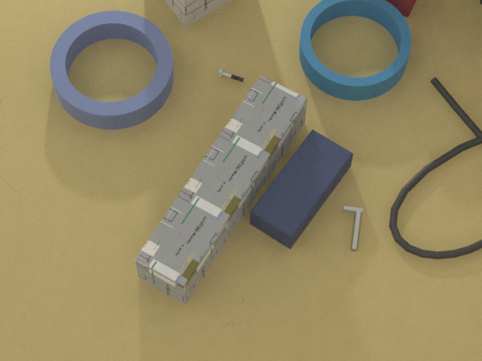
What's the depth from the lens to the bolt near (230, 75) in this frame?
The bolt near (230, 75) appears at a camera distance of 42.1 inches.

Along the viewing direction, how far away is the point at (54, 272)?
The scene depth at the point at (54, 272) is 39.2 inches.

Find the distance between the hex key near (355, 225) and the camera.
The camera sees the hex key near (355, 225) at a depth of 39.7 inches.

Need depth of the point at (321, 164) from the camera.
The distance from the camera to the point at (321, 164) is 39.8 inches.

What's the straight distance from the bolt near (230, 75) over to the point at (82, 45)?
Taking depth into account, the bolt near (230, 75) and the point at (82, 45) are 5.0 inches apart.

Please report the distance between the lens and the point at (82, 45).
The depth of the point at (82, 45) is 42.5 inches.

